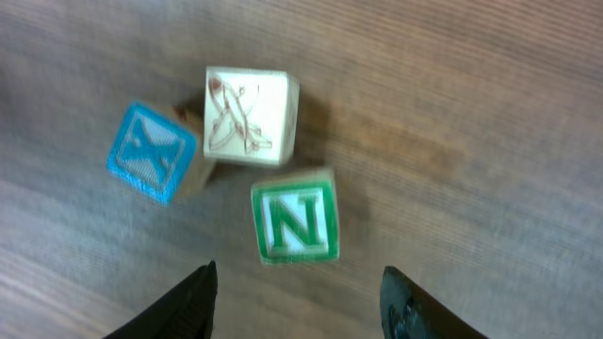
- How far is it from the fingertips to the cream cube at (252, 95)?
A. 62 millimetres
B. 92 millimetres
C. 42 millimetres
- A.
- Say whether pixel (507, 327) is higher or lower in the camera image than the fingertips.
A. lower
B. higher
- A.
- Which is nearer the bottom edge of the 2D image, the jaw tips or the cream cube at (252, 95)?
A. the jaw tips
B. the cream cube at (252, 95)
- A.
